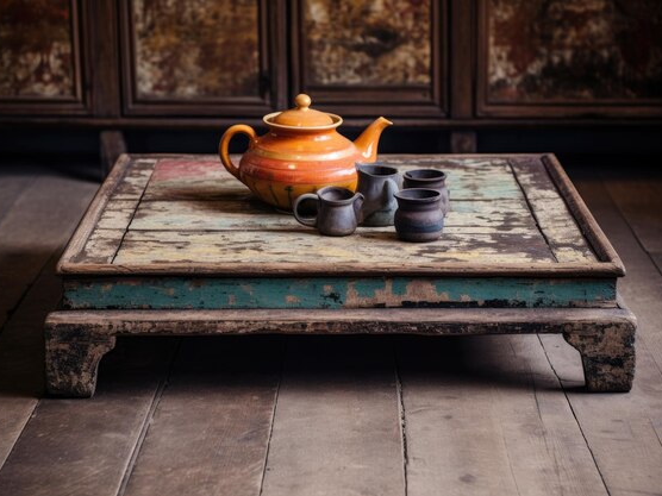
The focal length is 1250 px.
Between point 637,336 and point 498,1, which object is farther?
point 498,1

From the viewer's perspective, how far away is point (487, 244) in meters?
2.36

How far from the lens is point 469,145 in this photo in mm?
3910

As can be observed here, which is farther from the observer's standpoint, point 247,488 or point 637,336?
point 637,336

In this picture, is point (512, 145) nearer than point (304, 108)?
No

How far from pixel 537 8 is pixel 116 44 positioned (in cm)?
128

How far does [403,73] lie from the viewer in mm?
3819

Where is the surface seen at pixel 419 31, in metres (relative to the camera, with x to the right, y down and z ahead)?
(0.27, -0.66, 3.80)

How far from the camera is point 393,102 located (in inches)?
151

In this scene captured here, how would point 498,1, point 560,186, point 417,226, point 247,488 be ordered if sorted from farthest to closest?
point 498,1 → point 560,186 → point 417,226 → point 247,488

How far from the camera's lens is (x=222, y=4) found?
377 centimetres

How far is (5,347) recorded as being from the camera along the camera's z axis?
260 cm

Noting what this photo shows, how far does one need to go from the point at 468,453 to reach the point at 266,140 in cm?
85

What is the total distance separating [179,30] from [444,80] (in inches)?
32.4

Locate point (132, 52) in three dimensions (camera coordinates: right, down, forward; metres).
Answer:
(-0.61, -0.60, 3.82)

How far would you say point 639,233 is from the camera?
11.1ft

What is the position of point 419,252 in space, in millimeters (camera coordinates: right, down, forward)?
(164, 9, 2304)

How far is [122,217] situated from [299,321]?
0.52 metres

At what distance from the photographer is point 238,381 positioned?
2.40 metres

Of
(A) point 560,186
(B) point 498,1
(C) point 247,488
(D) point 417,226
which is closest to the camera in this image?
(C) point 247,488

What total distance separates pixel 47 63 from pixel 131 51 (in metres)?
0.26

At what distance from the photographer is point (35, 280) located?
10.0 feet

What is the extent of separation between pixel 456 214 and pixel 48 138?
2.13 m
